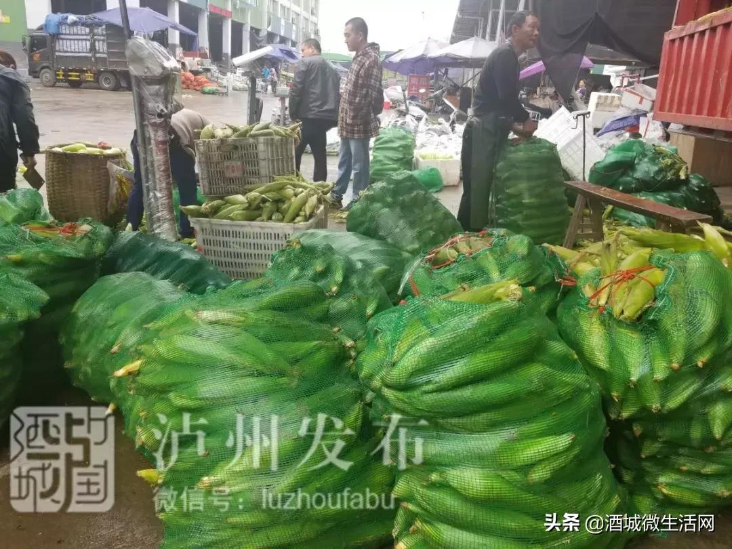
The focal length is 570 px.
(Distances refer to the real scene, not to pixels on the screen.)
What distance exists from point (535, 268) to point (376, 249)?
123cm

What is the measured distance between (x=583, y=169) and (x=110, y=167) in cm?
554

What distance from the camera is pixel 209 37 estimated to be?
50.8 meters

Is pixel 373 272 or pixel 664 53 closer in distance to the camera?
pixel 373 272

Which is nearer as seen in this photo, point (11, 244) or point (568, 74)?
point (11, 244)

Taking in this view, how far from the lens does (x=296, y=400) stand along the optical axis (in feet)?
6.26

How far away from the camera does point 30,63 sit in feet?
86.9

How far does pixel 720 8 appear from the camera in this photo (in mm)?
6195

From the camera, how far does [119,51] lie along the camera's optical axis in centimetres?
2642

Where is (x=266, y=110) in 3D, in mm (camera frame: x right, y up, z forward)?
(-3807, 6259, 21641)

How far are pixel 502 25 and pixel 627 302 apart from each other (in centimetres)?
2245

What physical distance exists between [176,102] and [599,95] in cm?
1551

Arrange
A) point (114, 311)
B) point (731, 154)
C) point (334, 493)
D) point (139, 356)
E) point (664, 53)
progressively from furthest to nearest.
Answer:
1. point (731, 154)
2. point (664, 53)
3. point (114, 311)
4. point (139, 356)
5. point (334, 493)

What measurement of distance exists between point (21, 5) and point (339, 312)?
34.0 meters

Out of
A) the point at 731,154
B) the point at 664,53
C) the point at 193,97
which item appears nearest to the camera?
the point at 664,53

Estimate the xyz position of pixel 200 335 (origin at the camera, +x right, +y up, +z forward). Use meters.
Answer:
(-0.58, -0.21, 2.00)

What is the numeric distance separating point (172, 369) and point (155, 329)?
288 mm

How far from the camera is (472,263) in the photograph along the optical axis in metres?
2.56

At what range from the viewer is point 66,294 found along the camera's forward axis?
9.98 feet

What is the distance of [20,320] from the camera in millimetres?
2521

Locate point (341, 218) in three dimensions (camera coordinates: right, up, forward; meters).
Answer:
(-0.32, 0.72, 7.29)

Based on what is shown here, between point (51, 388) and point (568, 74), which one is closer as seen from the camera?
point (51, 388)

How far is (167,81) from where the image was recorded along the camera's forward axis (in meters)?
3.83
